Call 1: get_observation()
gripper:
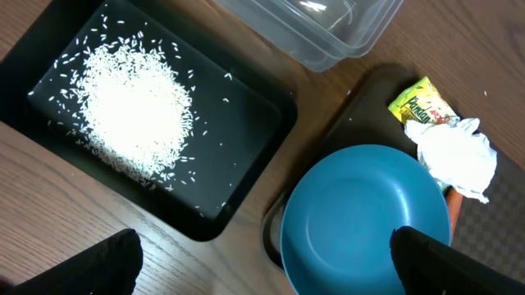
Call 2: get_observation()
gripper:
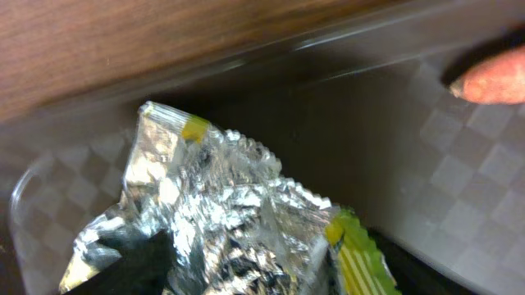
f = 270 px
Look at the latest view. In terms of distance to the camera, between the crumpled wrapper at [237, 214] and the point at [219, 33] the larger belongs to the point at [219, 33].
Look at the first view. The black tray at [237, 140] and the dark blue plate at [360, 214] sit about 18.1 centimetres from each other.
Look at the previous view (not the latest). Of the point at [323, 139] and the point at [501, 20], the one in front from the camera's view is the point at [323, 139].
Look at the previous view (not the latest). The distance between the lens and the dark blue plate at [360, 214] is 33.9 centimetres.
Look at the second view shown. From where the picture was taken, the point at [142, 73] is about 11.5 centimetres away.
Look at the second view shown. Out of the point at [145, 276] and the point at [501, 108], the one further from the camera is the point at [501, 108].
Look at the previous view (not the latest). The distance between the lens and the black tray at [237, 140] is 32.2 centimetres.
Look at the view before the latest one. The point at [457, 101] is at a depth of 37.2 centimetres.
